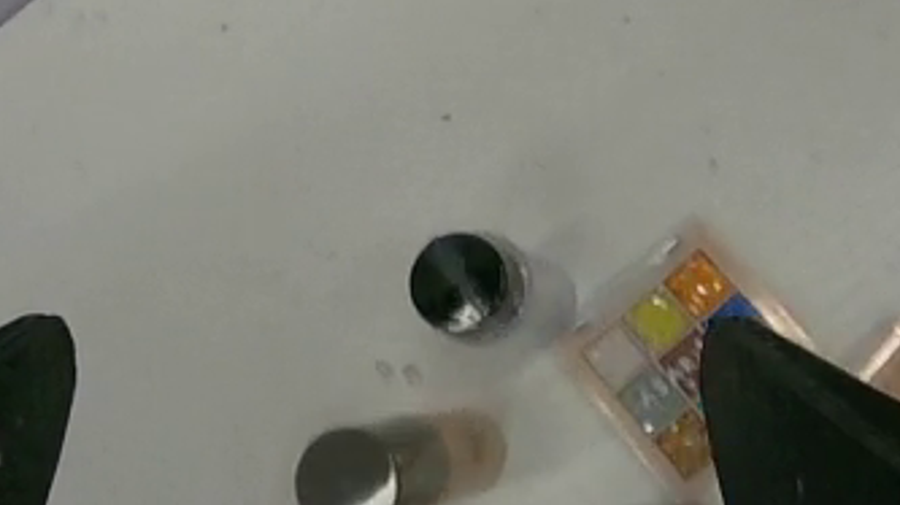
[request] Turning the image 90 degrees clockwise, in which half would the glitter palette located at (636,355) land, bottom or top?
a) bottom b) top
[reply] a)
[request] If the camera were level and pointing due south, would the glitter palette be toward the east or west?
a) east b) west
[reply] b)
